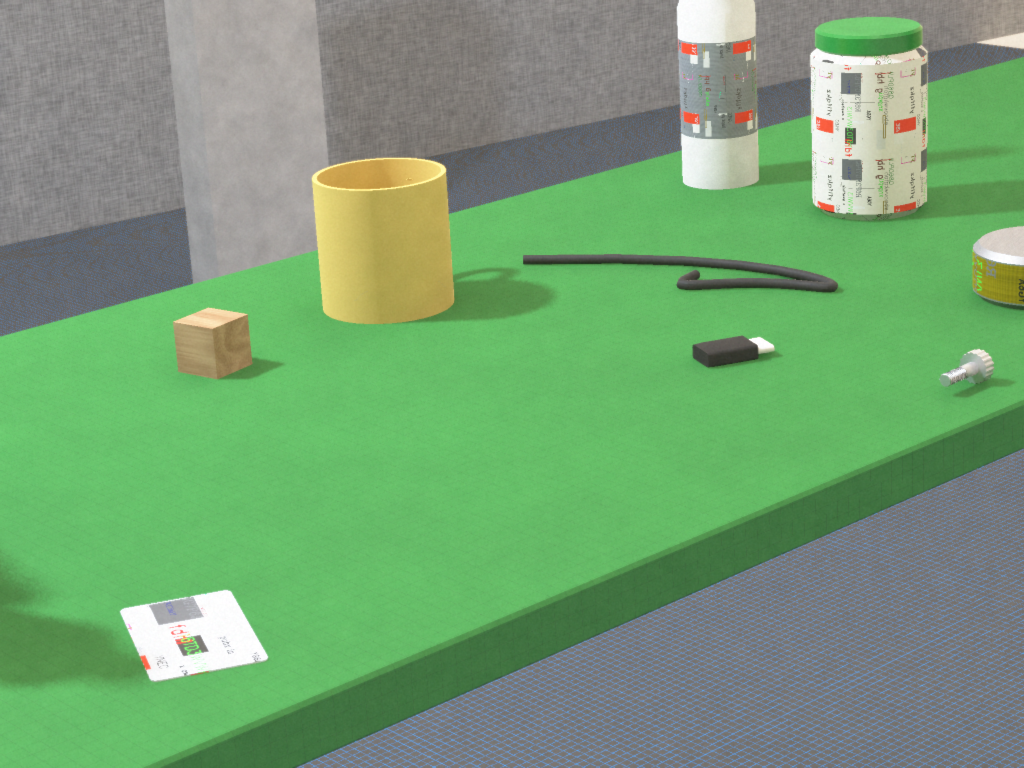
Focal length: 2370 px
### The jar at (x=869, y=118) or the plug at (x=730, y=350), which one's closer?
the plug

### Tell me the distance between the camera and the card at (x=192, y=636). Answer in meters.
roughly 1.11 m

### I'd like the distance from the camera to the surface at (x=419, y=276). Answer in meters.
roughly 1.56 m

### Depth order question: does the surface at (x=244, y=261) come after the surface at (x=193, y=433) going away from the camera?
yes

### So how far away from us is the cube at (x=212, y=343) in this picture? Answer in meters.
roughly 1.46 m

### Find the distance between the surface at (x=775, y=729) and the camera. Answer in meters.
roughly 2.84 m

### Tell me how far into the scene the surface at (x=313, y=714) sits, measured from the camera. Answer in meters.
roughly 1.04 m

